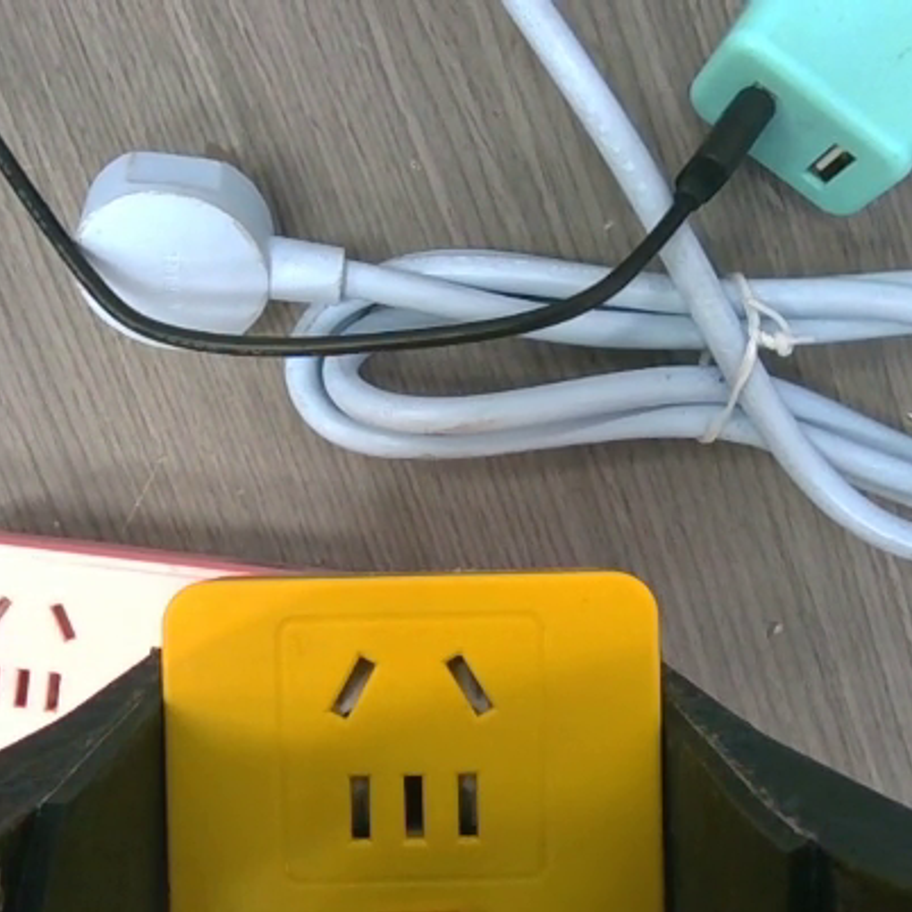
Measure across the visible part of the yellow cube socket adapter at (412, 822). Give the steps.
Physical size ≈ 5.7 cm
Edges: (168, 827), (661, 818)
Apparent size = sqrt((661 - 168)^2 + (827 - 818)^2) = 493 px
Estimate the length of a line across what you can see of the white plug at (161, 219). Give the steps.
Physical size ≈ 3.7 cm
Edges: (100, 172), (269, 303)
Apparent size = sqrt((269 - 100)^2 + (303 - 172)^2) = 214 px
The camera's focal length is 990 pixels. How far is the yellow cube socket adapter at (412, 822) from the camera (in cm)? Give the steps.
Depth = focal length * physical size / apparent size = 990 * 5.7 / 493 = 11.4 cm
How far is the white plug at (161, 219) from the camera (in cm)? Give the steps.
Depth = focal length * physical size / apparent size = 990 * 3.7 / 214 = 17.1 cm
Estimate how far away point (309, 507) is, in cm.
22.0
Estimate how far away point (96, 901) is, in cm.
9.8
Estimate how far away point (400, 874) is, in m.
0.114
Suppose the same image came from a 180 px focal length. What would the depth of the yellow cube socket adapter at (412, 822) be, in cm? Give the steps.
Depth = focal length * physical size / apparent size = 180 * 5.7 / 493 = 2.1 cm
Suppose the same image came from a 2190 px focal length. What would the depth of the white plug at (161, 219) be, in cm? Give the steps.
Depth = focal length * physical size / apparent size = 2190 * 3.7 / 214 = 37.9 cm
